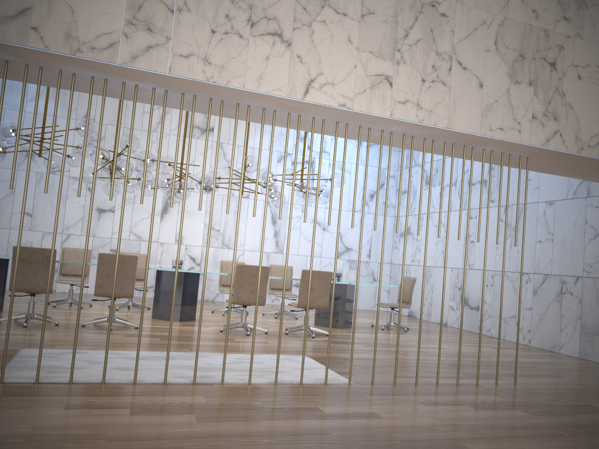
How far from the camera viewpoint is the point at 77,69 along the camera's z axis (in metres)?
4.22

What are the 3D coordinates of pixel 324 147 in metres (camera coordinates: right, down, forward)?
(0.63, -1.98, 13.22)

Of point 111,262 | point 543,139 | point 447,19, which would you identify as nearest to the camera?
point 447,19

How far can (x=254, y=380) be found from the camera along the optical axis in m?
4.62

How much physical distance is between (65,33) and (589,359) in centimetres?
806

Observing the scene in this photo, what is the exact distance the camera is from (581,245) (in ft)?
26.8

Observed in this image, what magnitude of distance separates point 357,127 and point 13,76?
318 centimetres

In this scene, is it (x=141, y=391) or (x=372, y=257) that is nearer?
(x=141, y=391)

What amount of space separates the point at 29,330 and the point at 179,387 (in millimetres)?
3021

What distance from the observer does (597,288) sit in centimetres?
781

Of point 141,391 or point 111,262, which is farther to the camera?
point 111,262

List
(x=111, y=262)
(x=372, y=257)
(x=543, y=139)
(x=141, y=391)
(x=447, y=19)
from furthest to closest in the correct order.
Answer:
1. (x=372, y=257)
2. (x=111, y=262)
3. (x=543, y=139)
4. (x=447, y=19)
5. (x=141, y=391)

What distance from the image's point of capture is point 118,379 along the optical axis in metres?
4.25

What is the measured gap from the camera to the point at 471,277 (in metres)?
10.6

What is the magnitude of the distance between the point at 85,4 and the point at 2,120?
8.29m

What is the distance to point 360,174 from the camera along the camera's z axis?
533 inches

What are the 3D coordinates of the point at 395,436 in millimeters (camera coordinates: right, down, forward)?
(645, 1421, 3477)

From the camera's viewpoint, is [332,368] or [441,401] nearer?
[441,401]

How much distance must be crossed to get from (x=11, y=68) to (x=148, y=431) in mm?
3177

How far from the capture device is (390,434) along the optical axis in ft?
11.5

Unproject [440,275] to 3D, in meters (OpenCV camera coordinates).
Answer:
(3.15, 1.15, 11.61)

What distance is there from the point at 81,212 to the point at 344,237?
20.6ft

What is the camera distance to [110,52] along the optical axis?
3.99 m
